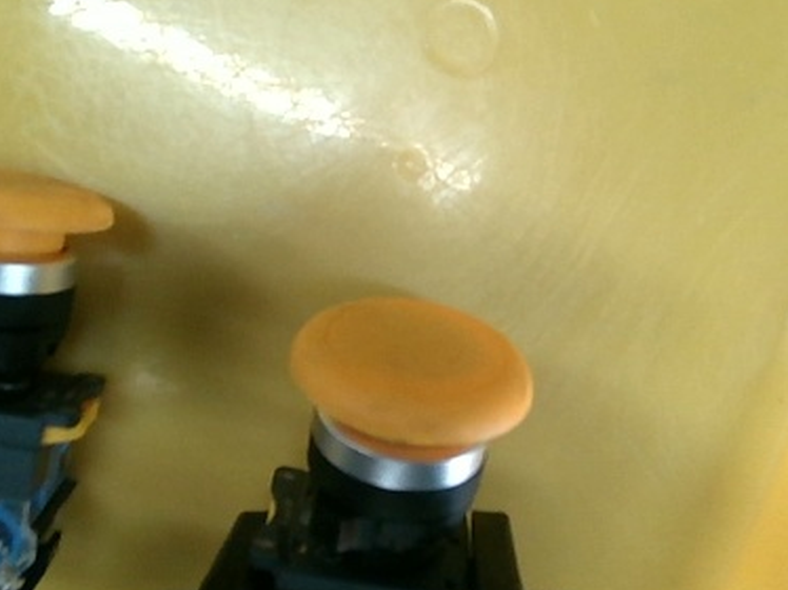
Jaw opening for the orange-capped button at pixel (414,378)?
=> Approx. 38 millimetres
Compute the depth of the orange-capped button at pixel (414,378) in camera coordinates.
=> Approx. 127 millimetres
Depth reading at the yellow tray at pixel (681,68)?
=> Approx. 180 millimetres
